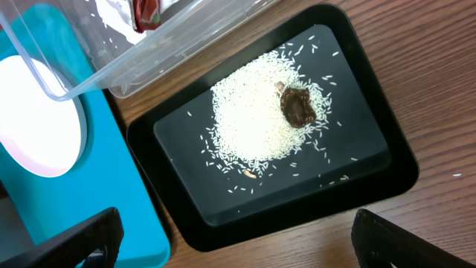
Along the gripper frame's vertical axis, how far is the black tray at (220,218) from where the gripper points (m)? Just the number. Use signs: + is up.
-0.173
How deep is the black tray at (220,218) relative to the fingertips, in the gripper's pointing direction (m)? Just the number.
0.181
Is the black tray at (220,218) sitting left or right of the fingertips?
left
